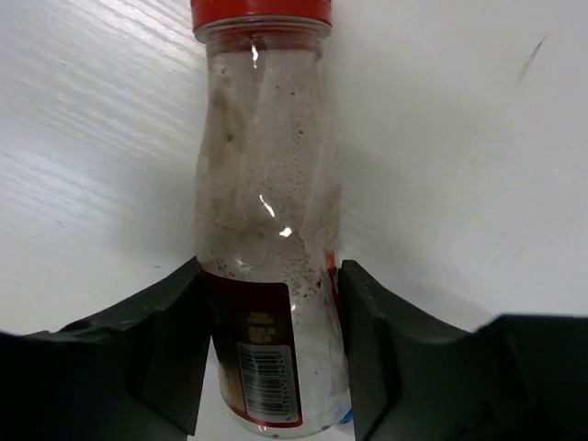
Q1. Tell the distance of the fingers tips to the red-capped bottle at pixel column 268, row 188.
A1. About 52 mm from the red-capped bottle at pixel column 268, row 188.

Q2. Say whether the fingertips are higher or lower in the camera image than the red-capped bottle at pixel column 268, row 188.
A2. The fingertips are lower in the camera image.

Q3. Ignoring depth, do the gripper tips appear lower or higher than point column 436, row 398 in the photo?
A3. The gripper tips are higher in the photo.

